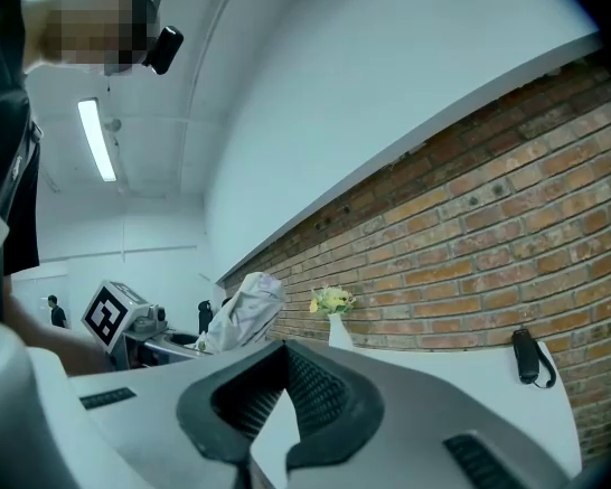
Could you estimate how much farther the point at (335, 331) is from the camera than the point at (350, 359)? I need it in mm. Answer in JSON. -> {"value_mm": 563}
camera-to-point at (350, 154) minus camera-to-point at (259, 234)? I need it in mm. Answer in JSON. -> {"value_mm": -542}
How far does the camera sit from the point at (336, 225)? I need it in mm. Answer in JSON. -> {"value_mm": 775}
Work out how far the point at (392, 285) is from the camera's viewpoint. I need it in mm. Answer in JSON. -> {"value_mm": 583}
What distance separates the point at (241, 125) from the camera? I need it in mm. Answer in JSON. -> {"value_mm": 1245}
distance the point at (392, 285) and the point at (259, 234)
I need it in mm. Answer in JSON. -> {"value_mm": 829}
